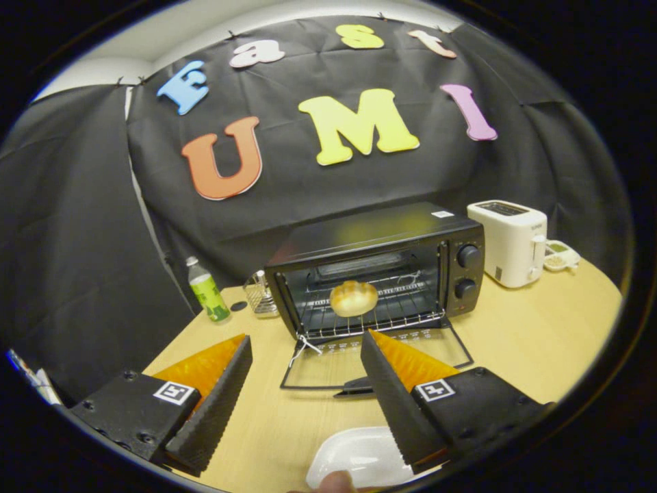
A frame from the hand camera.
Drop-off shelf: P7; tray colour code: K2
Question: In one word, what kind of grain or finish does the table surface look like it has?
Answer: Wood

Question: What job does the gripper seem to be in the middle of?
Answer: Moving food with an oven

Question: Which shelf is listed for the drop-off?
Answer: Shelf P7

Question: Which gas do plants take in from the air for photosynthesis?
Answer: Carbon dioxide

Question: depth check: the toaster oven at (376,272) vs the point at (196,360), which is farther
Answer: the toaster oven at (376,272)

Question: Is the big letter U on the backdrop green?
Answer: No, the letter U is orange-red.

